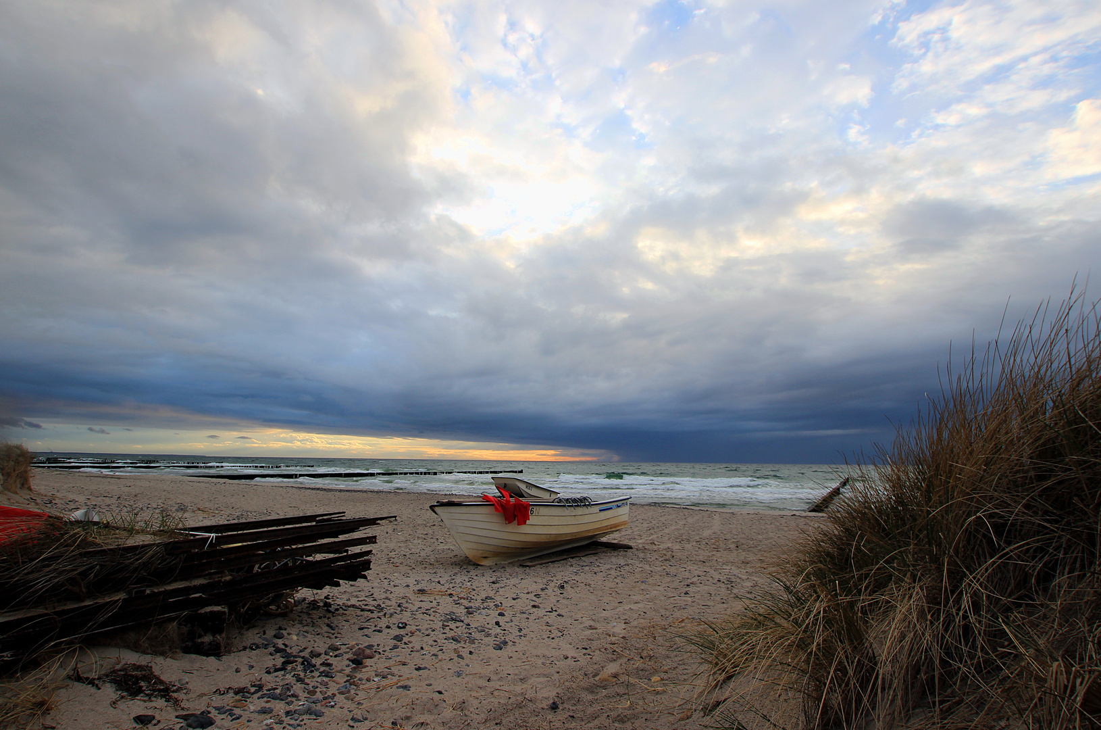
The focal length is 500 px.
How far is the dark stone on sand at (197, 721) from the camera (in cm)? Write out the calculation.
Edge pixels: (175, 717), (214, 723)
Physical span ≈ 24.7 cm
Span in pixels = √((214 − 175)² + (723 − 717)²) = 39 px
Distance from the camera = focal length × physical span ÷ span in pixels = 500 × 24.7 ÷ 39 = 316.7 cm
